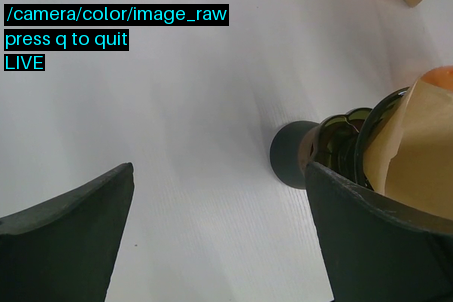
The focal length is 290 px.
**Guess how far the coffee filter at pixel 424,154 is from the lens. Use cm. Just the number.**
20.9

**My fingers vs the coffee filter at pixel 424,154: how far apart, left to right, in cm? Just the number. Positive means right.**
14.7

